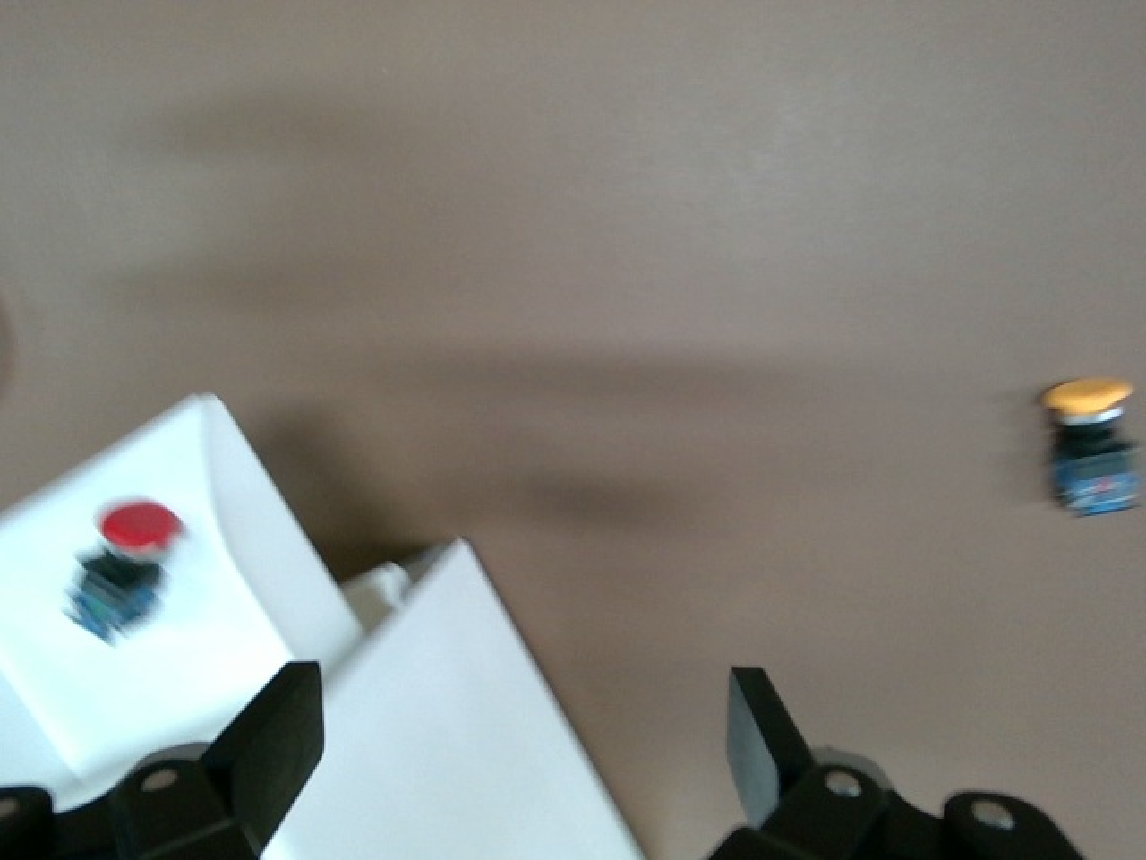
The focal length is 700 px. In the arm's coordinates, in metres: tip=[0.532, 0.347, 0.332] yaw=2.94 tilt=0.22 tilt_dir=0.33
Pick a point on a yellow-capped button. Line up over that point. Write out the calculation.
Yellow-capped button: at (1093, 395)
Spot straight below the gripper: (647, 410)
Gap right in the picture ≈ 0.268 m
Gap up in the picture ≈ 0.021 m
Picture right, in the arm's axes = (cos(yaw), sin(yaw)) = (cos(2.94), sin(2.94)) = (-0.980, 0.200)
Picture up, in the arm's axes = (-sin(yaw), cos(yaw)) = (-0.200, -0.980)
Move = gap right × picture right + gap up × picture up = 0.268 × (-0.980, 0.200) + 0.021 × (-0.200, -0.980) = (-0.267, 0.033) m
New position = tip + move = (0.532, 0.347) + (-0.267, 0.033) = (0.265, 0.380) m
Distance to move = √((-0.267)² + 0.033²) = 0.269 m
Lined up to begin with (within 0.02 m)? 0.269 ≥ 0.02, so no
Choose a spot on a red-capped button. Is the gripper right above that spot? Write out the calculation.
Red-capped button: at (140, 527)
Spot straight below the gripper: (647, 410)
Gap right in the picture ≈ -0.271 m
Gap up in the picture ≈ -0.041 m
Picture right, in the arm's axes = (cos(yaw), sin(yaw)) = (cos(2.94), sin(2.94)) = (-0.980, 0.200)
Picture up, in the arm's axes = (-sin(yaw), cos(yaw)) = (-0.200, -0.980)
Move = gap right × picture right + gap up × picture up = -0.271 × (-0.980, 0.200) + (-0.041) × (-0.200, -0.980) = (0.274, -0.014) m
New position = tip + move = (0.532, 0.347) + (0.274, -0.014) = (0.806, 0.333) m
Distance to move = √(0.274² + (-0.014)²) = 0.274 m
Lined up (within 0.02 m)? 0.274 ≥ 0.02, so no
